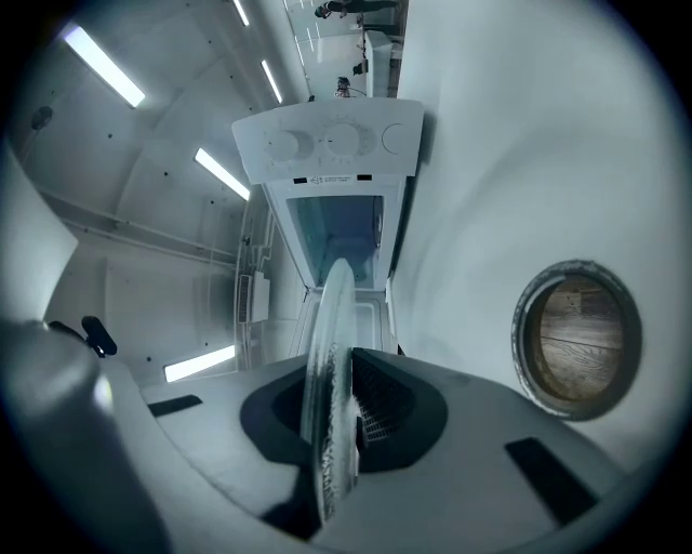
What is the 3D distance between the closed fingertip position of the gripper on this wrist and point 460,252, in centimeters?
12.9

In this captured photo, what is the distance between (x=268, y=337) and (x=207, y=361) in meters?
1.770

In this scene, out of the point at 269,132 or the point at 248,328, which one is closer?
the point at 269,132

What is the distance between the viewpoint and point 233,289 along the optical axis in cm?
286.2

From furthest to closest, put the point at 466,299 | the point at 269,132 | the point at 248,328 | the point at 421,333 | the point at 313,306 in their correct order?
the point at 248,328
the point at 313,306
the point at 421,333
the point at 269,132
the point at 466,299

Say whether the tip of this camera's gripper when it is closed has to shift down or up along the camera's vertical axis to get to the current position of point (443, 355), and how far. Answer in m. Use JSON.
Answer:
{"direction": "down", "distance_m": 0.033}

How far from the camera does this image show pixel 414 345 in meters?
0.239

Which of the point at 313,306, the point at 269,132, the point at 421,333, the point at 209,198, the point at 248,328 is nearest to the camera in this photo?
the point at 269,132

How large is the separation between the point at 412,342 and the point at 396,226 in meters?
0.210

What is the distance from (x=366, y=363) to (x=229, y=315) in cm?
361.4

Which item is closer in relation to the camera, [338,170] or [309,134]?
[309,134]

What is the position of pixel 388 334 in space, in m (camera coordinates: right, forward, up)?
(0.101, 0.386, -0.157)

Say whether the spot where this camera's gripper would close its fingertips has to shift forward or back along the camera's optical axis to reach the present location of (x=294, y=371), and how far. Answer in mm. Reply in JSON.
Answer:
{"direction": "back", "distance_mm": 34}

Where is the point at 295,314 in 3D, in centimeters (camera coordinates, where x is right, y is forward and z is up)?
(-117.2, 343.1, -93.2)

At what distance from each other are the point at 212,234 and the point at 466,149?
350.1cm

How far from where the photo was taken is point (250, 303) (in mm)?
2865

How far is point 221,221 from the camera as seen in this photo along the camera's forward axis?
8.455ft

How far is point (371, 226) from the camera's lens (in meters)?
0.597

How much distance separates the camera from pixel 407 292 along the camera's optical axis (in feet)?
0.980

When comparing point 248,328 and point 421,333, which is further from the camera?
point 248,328

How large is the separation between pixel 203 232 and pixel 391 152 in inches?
130.28

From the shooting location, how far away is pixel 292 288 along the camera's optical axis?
3.492 m

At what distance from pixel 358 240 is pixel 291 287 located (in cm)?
318.7

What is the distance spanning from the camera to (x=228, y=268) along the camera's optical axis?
2762mm

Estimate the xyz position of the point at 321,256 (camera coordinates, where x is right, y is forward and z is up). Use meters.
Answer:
(-0.093, 0.552, 0.053)

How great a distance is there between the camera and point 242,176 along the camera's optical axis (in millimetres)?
2957

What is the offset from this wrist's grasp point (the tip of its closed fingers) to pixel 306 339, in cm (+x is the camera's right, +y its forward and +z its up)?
(-9.8, 27.5, -11.5)
